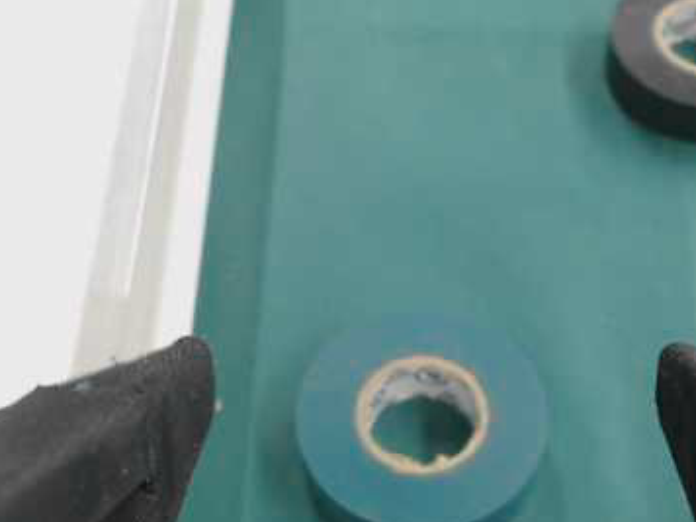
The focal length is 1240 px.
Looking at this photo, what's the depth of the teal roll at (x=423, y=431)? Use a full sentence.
The range from the camera to the teal roll at (x=423, y=431) is 0.372 m.
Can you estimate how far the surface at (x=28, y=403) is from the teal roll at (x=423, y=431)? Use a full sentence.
Going straight from the teal roll at (x=423, y=431) to the surface at (x=28, y=403) covers 0.245 m.
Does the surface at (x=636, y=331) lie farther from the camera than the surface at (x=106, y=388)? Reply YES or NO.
YES
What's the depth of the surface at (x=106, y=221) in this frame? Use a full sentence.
The surface at (x=106, y=221) lies at roughly 0.416 m from the camera.
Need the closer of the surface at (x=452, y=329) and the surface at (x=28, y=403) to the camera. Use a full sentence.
Between the surface at (x=452, y=329) and the surface at (x=28, y=403), the one closer to the camera is the surface at (x=28, y=403).
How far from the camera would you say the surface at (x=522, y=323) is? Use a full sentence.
In this image, the depth of the surface at (x=522, y=323) is roughly 0.394 m.
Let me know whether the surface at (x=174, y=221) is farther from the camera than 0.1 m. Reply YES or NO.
YES
